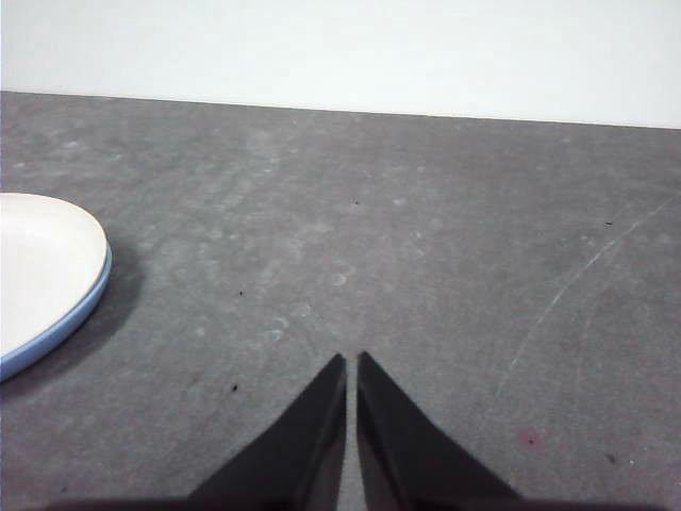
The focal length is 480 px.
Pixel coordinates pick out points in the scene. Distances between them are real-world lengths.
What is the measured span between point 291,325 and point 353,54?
1.589ft

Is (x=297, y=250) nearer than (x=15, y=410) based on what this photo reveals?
No

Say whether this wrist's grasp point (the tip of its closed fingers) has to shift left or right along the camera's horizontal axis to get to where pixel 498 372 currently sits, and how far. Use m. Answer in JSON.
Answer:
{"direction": "right", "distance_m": 0.087}

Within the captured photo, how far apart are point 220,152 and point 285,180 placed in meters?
0.115

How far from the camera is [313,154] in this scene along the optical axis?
570 millimetres

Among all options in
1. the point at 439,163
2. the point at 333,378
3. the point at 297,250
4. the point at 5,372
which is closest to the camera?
the point at 333,378

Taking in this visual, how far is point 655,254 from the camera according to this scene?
0.390 meters

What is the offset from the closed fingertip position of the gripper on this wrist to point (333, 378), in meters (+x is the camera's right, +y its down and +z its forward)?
(-0.004, -0.002, -0.018)

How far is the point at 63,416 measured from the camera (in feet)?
0.827

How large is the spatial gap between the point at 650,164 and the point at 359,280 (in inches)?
15.94

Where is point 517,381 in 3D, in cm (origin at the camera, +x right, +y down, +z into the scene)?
(9.7, 7.3, 27.6)

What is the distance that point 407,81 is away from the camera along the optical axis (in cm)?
67.8

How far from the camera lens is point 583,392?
27.0cm

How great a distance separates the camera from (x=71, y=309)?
0.280 m

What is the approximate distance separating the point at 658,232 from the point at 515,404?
0.259m

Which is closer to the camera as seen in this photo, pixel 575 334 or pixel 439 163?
pixel 575 334

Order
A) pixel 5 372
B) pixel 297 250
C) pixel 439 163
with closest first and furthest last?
pixel 5 372 → pixel 297 250 → pixel 439 163

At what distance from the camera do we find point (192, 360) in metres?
0.286

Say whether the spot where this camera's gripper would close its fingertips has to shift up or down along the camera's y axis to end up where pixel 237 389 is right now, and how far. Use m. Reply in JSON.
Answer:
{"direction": "down", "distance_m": 0.046}

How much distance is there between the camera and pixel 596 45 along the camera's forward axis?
2.024ft

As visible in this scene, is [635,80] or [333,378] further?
[635,80]

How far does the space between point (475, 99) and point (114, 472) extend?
62.2 centimetres

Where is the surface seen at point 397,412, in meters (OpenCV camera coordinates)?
(0.009, 0.030, 0.090)

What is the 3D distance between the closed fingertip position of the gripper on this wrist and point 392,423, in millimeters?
38

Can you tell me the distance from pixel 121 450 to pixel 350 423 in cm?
11.3

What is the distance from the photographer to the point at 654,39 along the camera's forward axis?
0.603 meters

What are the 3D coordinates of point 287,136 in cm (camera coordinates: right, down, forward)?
(-7.9, -15.2, 61.9)
